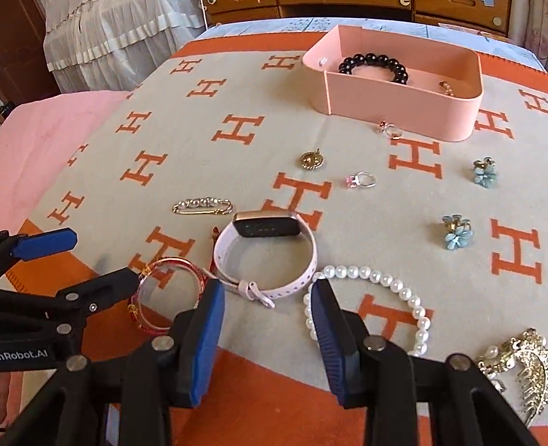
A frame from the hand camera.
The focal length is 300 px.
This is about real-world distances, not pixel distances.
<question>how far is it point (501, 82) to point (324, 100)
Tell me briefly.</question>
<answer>Roughly 9.8 inches in a straight line.</answer>
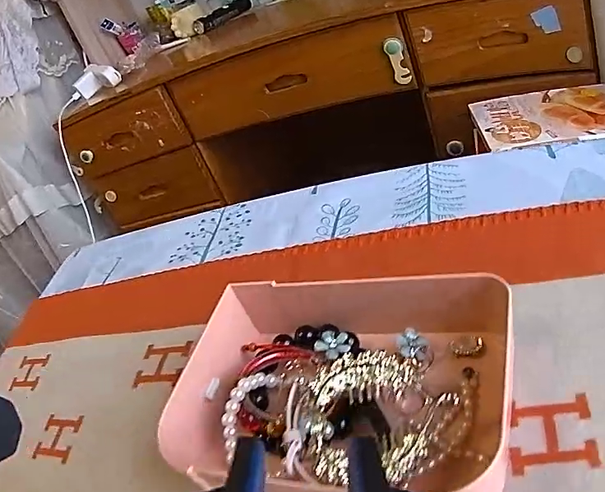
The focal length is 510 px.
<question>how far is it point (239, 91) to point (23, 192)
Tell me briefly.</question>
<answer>Roughly 24.5 inches in a straight line.</answer>
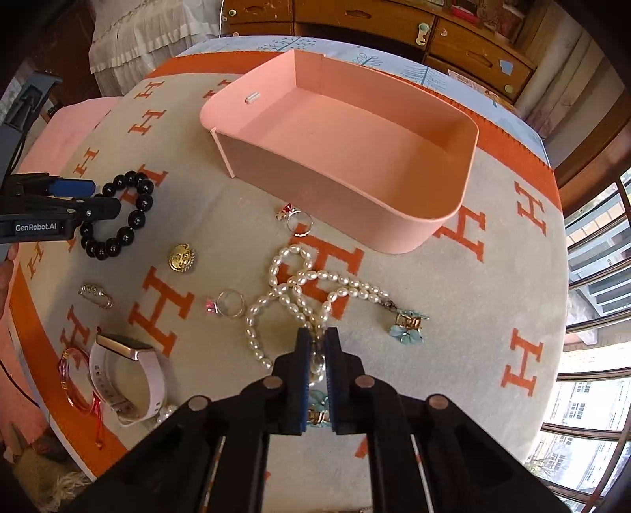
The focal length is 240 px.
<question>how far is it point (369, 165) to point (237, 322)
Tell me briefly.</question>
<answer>Roughly 5.5 inches in a straight line.</answer>
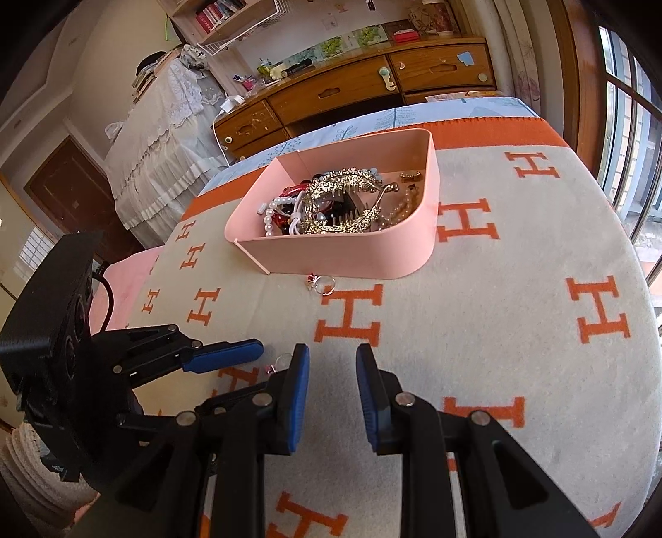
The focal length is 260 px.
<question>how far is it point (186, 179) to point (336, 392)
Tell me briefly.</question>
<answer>Roughly 54.9 inches in a straight line.</answer>
